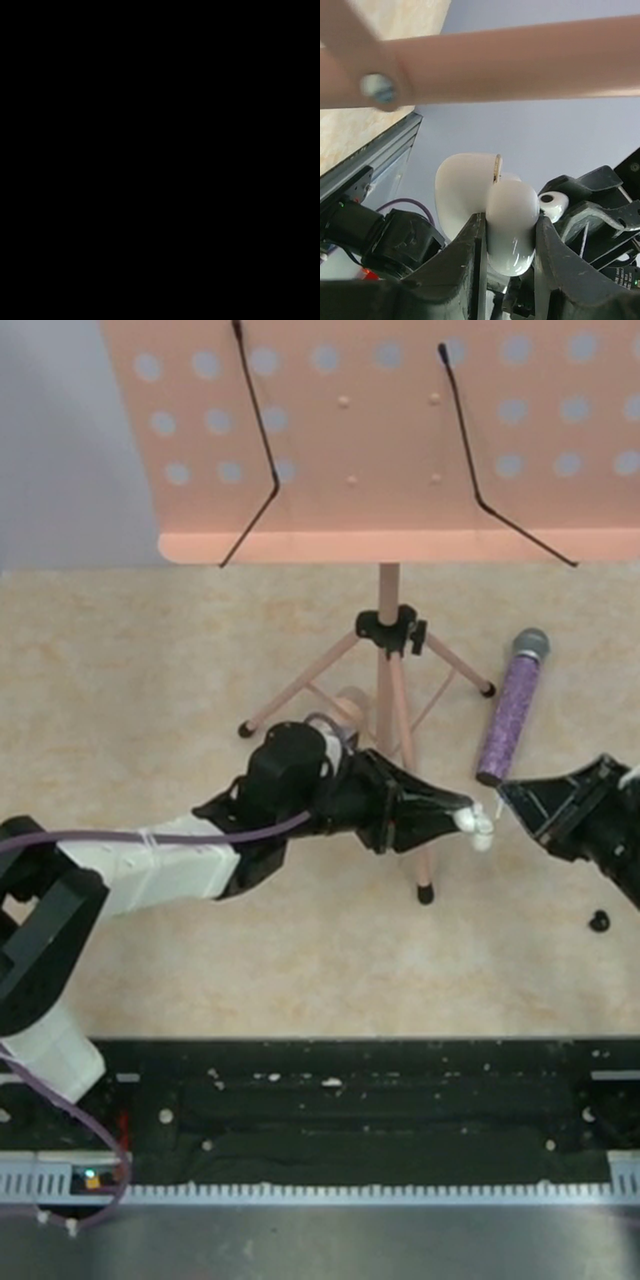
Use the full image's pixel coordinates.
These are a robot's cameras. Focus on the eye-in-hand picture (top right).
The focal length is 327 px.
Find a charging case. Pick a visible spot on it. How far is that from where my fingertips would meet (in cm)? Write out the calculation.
Where the fingertips would meet: at (509, 223), depth ≈ 14.9 cm
Charging case: at (510, 219), depth ≈ 12.7 cm
Ahead = object depth - fingertip depth = 12.7 - 14.9 = -2.2 cm
Right of the fingertips ≈ 0.0 cm
Down from the fingertips ≈ -0.4 cm
Distance = √(ahead² + right² + down²) = √((-2.2)² + 0.0² + (-0.4)²) = 2.2 cm
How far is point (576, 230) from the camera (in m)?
0.198
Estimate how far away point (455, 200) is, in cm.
14.2
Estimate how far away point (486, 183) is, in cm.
13.9
